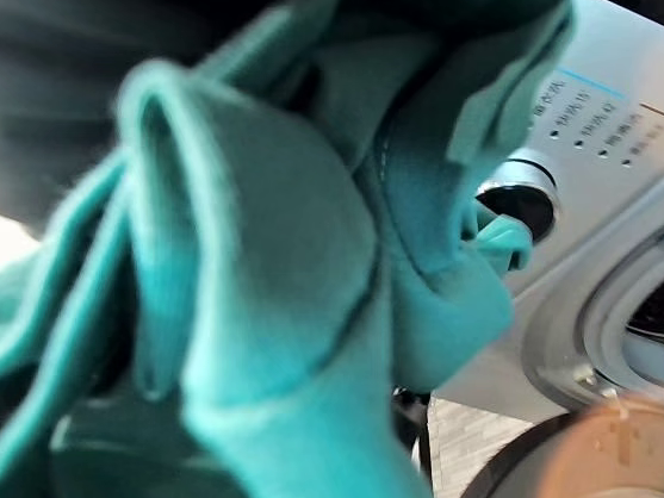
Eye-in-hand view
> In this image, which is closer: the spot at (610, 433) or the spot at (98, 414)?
That would be the spot at (98, 414).
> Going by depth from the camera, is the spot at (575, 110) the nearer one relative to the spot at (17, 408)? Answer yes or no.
no
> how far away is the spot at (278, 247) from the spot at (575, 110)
They're about 242 millimetres apart.
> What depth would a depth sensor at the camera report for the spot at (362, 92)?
Close to 68 millimetres.
